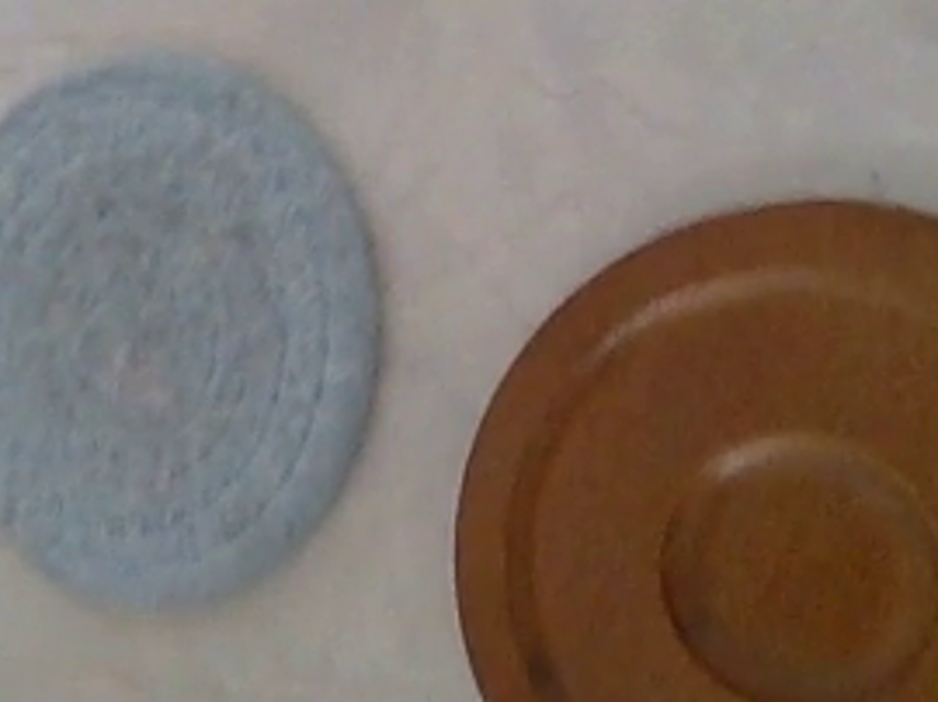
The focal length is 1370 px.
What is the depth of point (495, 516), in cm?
22.1
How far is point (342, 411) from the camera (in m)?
0.240
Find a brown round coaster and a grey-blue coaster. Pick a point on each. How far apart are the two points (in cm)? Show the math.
Brown round coaster: at (835, 498), depth ~ 19.9 cm
Grey-blue coaster: at (147, 248), depth ~ 26.2 cm
Difference in the image plane ~ 11.7 cm
Depth difference = 26.2 - 19.9 = 6.3 cm
Total distance = sqrt(difference in the image plane**2 + depth difference**2) = sqrt(11.7**2 + 6.3**2) = 13.3 cm
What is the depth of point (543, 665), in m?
0.217
